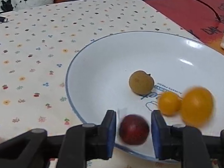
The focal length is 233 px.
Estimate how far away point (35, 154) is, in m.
0.075
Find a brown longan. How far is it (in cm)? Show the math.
Position in the image: (141, 82)
Opposite edges: (129, 77), (152, 89)
Size in pixels = sqrt((152 - 129)^2 + (89 - 77)^2) = 26 px
Real size ≈ 2.9 cm
Distance = focal length * real size / size in pixels = 233 * 2.9 / 26 = 26.0 cm
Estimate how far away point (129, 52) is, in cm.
31.0
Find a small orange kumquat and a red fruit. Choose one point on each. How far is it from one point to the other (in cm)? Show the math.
Small orange kumquat: at (169, 103), depth ≈ 22.7 cm
Red fruit: at (133, 129), depth ≈ 14.0 cm
Gap across the image ≈ 3.4 cm
Depth gap = 22.7 - 14.0 = 8.7 cm
Total distance = sqrt(gap across the image^2 + depth gap^2) = sqrt(3.4^2 + 8.7^2) = 9.3 cm
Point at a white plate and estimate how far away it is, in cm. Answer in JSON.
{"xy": [106, 68], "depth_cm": 28.4}
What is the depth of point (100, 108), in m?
0.236
